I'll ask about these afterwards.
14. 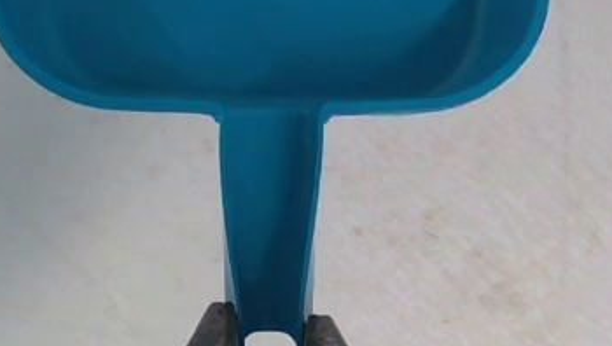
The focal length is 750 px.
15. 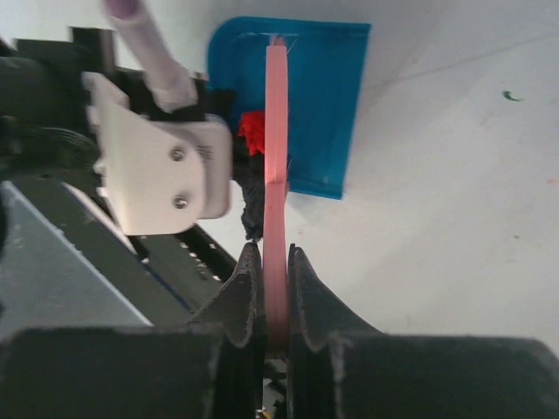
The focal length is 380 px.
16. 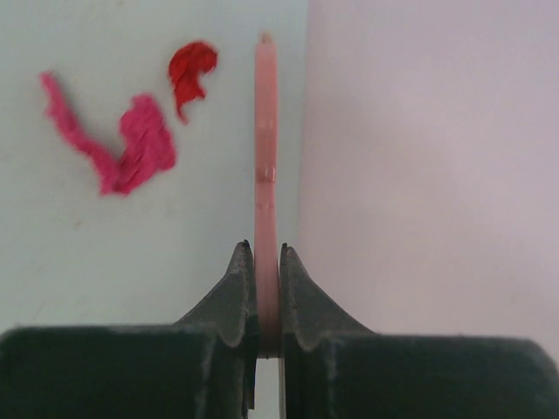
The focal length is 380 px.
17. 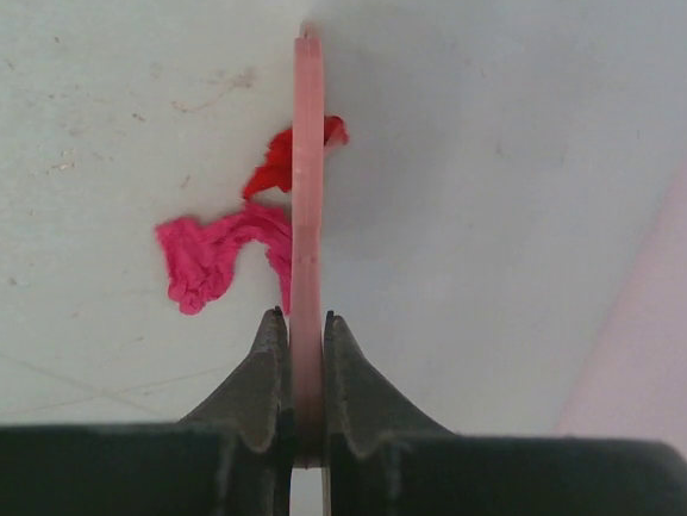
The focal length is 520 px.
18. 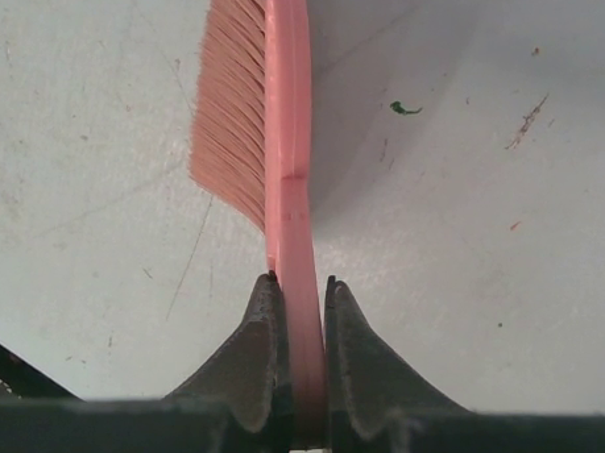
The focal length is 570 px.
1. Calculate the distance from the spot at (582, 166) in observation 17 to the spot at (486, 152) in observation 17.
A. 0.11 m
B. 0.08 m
A
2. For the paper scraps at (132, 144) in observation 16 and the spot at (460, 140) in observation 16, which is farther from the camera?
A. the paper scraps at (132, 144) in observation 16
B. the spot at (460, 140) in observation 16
B
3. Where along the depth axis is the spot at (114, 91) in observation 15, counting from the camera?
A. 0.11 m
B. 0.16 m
B
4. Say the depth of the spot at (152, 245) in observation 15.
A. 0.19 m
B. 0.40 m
B
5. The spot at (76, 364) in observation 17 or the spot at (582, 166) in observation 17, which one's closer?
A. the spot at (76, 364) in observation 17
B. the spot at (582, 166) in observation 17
A
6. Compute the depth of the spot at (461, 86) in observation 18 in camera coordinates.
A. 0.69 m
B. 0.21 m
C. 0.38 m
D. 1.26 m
B
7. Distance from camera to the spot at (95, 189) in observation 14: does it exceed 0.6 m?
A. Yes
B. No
B
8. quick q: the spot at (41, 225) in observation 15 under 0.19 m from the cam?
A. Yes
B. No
B
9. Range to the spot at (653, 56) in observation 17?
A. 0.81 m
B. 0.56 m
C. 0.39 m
C
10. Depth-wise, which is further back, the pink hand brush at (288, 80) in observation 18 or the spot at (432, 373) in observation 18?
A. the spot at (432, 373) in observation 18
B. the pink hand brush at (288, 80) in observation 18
A
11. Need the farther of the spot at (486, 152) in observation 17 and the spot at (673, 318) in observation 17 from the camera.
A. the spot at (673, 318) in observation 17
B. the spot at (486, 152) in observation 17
A
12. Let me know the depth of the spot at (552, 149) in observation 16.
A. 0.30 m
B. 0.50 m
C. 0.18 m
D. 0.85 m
A
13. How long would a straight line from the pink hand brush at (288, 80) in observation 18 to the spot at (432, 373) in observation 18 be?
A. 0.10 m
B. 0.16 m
B
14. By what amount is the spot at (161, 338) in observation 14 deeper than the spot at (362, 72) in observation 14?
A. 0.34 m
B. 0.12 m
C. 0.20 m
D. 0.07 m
B
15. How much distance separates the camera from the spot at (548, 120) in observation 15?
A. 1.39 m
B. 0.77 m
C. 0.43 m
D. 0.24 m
D
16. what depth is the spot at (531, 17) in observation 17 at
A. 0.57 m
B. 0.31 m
B
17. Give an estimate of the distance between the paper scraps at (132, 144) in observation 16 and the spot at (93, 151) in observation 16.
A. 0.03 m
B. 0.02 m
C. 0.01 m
A
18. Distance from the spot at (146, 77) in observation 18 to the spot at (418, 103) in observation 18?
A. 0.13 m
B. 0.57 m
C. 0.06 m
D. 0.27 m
A
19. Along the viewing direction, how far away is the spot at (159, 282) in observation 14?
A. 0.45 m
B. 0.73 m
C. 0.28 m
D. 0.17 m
C
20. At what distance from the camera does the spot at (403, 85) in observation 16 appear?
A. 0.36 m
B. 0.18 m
A
